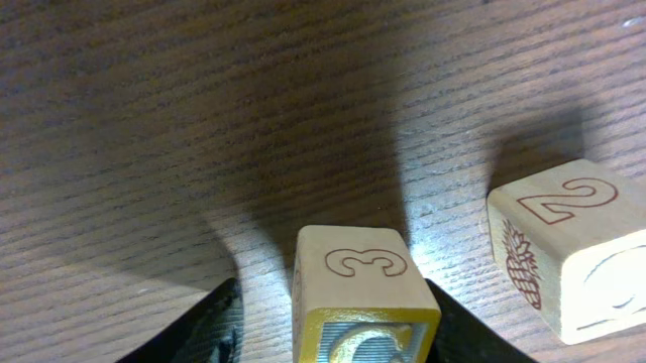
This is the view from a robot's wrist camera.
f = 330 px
**Question:** Are my finger tips less than 2.9 centimetres off from the wooden cube at pixel [568, 212]?
[A] No
[B] Yes
**Answer:** [A]

